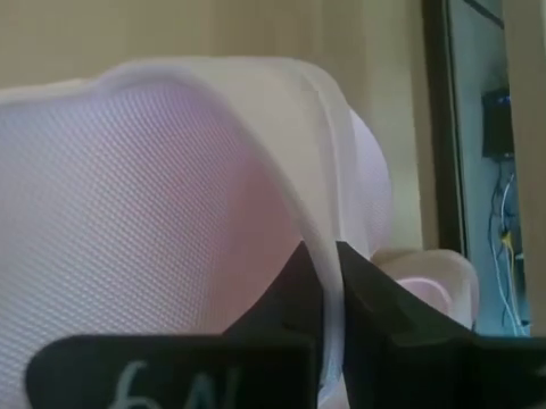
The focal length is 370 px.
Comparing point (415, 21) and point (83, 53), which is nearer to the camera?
point (83, 53)

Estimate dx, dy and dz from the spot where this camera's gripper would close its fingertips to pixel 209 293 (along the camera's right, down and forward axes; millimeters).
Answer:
(-37, 16, 38)

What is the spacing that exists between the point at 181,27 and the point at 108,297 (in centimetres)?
14.5

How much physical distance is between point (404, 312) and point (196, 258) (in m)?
0.096

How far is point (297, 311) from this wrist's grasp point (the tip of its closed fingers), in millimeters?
43

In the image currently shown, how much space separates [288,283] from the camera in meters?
0.078

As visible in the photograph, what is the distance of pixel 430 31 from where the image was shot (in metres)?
0.373

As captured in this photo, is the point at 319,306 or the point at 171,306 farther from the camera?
the point at 171,306

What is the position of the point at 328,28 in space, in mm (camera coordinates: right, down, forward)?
(41, -131, 275)

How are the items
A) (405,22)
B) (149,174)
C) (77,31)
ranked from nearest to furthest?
(149,174)
(77,31)
(405,22)

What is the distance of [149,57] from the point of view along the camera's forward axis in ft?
0.614

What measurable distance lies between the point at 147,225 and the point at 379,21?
0.921ft

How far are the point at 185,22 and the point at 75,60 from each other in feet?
0.210

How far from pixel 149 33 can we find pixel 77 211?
4.19 inches

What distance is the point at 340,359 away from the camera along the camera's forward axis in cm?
8.2

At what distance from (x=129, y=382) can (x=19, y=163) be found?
0.387ft

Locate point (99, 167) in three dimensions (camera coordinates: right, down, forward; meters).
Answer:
(-0.061, -0.013, 0.132)

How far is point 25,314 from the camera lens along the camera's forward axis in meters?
0.121

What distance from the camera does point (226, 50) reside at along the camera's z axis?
0.217 meters

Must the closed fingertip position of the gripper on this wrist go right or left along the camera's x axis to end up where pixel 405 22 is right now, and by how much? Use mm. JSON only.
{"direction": "right", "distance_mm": 112}

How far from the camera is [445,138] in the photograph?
1.245ft

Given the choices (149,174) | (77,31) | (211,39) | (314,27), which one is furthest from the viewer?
(314,27)

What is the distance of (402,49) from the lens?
339 mm

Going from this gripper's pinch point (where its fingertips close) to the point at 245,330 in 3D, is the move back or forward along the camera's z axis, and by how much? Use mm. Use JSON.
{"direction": "back", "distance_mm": 49}

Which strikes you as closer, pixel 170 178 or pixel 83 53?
pixel 170 178

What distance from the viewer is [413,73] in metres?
0.349

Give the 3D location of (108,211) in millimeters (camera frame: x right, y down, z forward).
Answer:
(-58, 3, 132)
